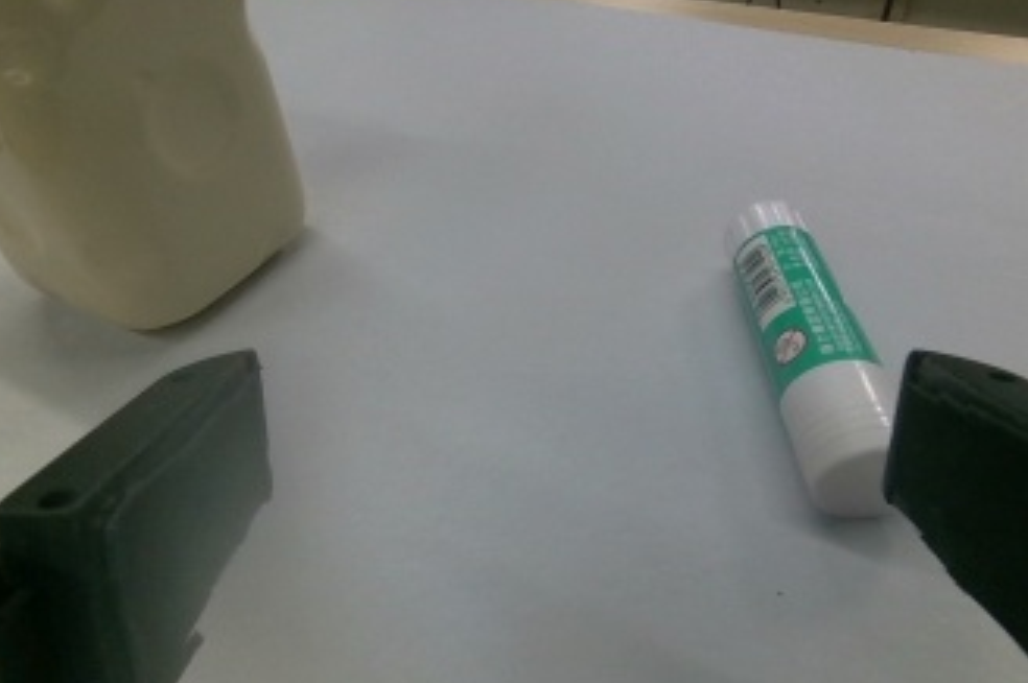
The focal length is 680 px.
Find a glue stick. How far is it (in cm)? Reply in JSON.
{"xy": [835, 390], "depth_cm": 15.1}
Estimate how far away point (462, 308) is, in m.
0.218
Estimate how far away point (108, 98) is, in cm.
16.8
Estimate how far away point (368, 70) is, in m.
0.370
